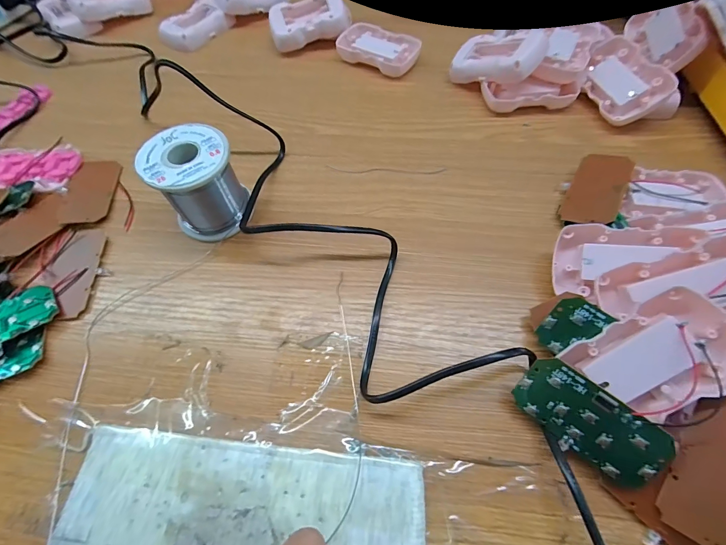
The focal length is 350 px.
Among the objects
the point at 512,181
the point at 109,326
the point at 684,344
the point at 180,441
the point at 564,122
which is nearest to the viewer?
the point at 684,344

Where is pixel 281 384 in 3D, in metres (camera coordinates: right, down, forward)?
(-0.053, 0.073, 0.228)

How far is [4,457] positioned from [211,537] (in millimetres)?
145

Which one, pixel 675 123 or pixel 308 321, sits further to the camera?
pixel 675 123

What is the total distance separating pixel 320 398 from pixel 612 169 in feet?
0.932

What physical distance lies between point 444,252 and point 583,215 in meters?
0.110

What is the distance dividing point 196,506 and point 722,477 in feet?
0.886

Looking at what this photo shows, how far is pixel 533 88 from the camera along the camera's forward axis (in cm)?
32.7

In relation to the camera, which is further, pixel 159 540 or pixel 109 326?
pixel 109 326

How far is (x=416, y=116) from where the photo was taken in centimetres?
34.7

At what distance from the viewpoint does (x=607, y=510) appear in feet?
0.628

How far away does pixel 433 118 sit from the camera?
34.5cm

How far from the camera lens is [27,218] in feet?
0.941

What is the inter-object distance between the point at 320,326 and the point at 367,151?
0.176 metres

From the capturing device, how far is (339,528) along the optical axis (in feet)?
0.605

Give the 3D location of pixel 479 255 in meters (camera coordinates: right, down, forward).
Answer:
(0.090, -0.013, 0.268)

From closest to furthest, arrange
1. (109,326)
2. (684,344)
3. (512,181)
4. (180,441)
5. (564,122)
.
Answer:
(684,344), (180,441), (109,326), (512,181), (564,122)

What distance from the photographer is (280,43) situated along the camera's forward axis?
0.388 metres

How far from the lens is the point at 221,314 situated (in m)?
0.251

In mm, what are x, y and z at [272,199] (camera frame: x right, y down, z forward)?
(-77, -62, 297)

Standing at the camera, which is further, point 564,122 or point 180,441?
point 564,122

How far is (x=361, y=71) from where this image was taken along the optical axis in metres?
0.384

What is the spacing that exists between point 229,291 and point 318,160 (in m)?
0.146
